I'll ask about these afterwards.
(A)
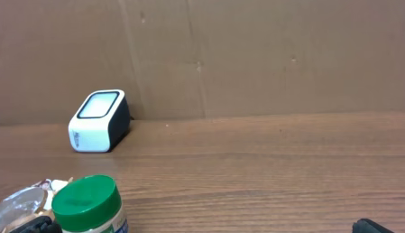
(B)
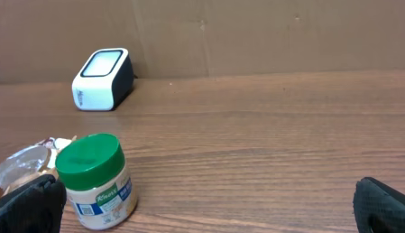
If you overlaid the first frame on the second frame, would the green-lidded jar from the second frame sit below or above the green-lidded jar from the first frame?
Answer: above
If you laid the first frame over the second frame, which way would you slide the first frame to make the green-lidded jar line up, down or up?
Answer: up
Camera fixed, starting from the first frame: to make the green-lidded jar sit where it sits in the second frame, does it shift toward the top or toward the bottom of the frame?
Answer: toward the top
